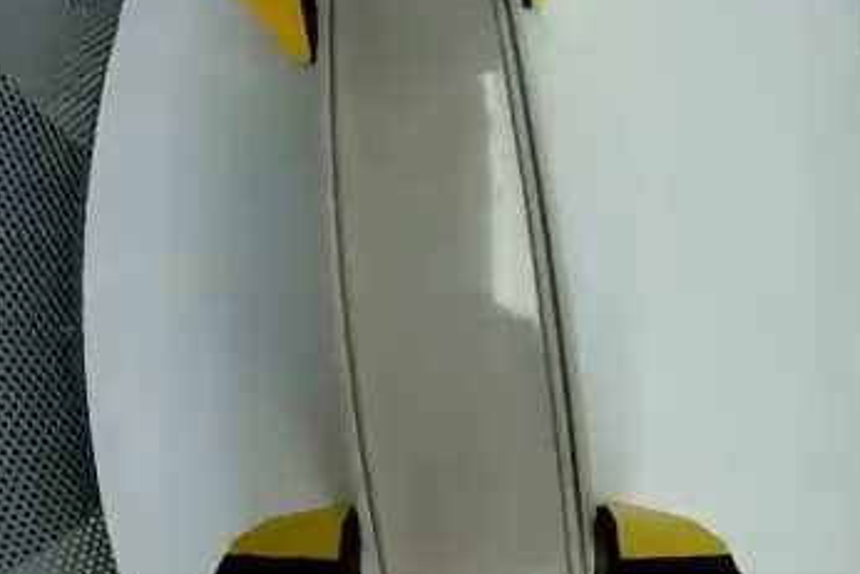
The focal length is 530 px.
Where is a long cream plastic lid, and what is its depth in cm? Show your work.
Location: (473, 515)
Edges: (345, 305), (549, 278)
Span in pixels = sqrt((549 - 345)^2 + (305 - 278)^2) = 206 px
Real span: about 5.1 cm
Depth = focal length * real span / span in pixels = 530 * 5.1 / 206 = 13.1 cm
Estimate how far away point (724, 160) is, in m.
0.133
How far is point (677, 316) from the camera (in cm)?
12.8
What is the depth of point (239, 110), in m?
0.136
